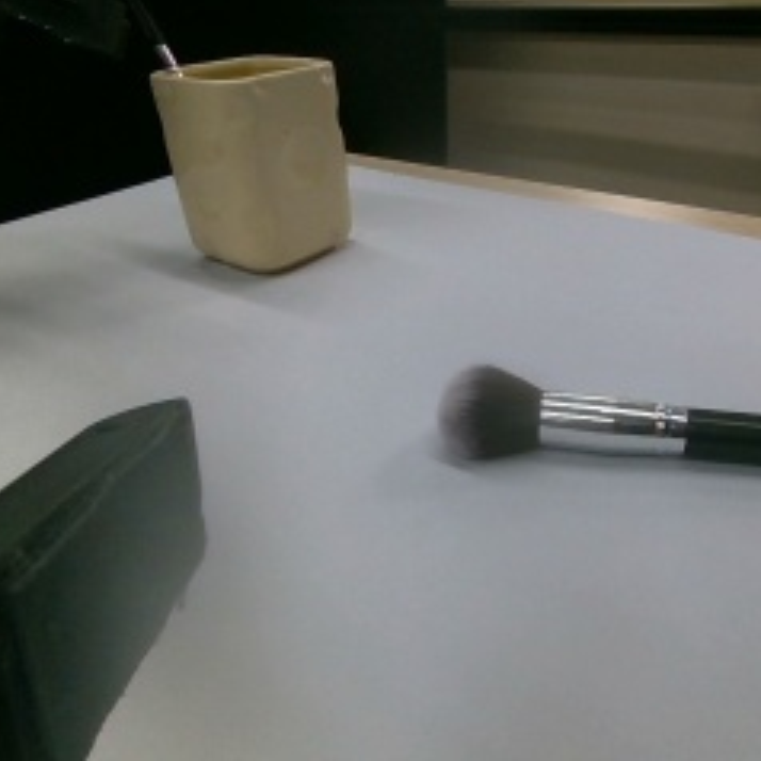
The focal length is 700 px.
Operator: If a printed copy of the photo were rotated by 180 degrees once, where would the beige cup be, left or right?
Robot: right
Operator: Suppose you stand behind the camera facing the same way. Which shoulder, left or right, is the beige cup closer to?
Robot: left
